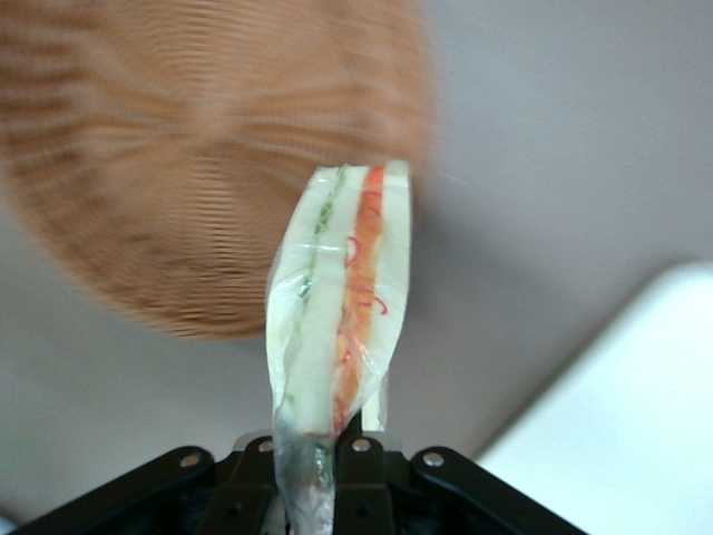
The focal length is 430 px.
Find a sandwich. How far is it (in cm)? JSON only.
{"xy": [341, 308], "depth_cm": 13.7}
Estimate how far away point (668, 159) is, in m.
0.28
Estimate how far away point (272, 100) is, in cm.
29.0
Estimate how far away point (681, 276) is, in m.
0.29
